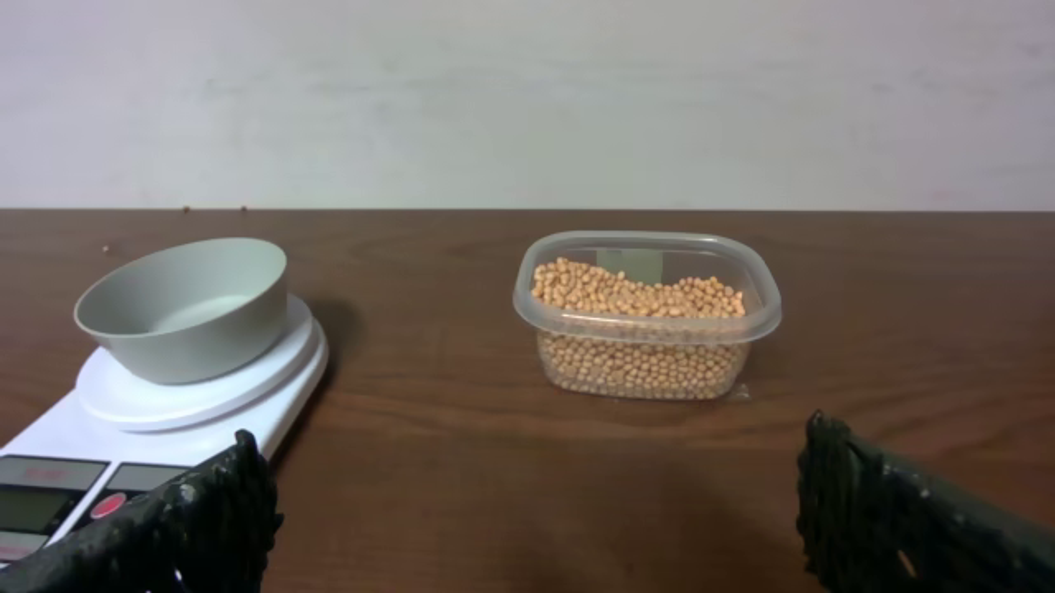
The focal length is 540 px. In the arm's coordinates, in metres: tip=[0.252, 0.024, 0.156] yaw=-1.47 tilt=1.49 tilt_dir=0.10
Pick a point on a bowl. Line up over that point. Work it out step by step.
Bowl: pixel (182, 312)
Where the gripper would land: below the image
Offset right in the image ≈ -0.247 m
Offset up in the image ≈ 0.254 m
Image right, in the arm's axes = (cos(yaw), sin(yaw)) = (cos(-1.47), sin(-1.47)) = (0.101, -0.995)
Image up, in the arm's axes = (-sin(yaw), cos(yaw)) = (0.995, 0.101)
Move = offset right × image right + offset up × image up = -0.247 × (0.101, -0.995) + 0.254 × (0.995, 0.101) = (0.228, 0.271) m
Target = tip + move = (0.252, 0.024) + (0.228, 0.271) = (0.480, 0.295) m
Length of the move = √(0.228² + 0.271²) = 0.354 m
Lined up before moving (within 0.02 m)? 0.354 ≥ 0.02, so no
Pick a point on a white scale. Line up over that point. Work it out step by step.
White scale: pixel (129, 430)
Where the gripper would land: below the image
Offset right in the image ≈ -0.234 m
Offset up in the image ≈ 0.161 m
Image right, in the arm's axes = (cos(yaw), sin(yaw)) = (cos(-1.47), sin(-1.47)) = (0.101, -0.995)
Image up, in the arm's axes = (-sin(yaw), cos(yaw)) = (0.995, 0.101)
Move = offset right × image right + offset up × image up = -0.234 × (0.101, -0.995) + 0.161 × (0.995, 0.101) = (0.137, 0.249) m
Target = tip + move = (0.252, 0.024) + (0.137, 0.249) = (0.389, 0.273) m
Length of the move = √(0.137² + 0.249²) = 0.284 m
Lined up before moving (within 0.02 m)? 0.284 ≥ 0.02, so no
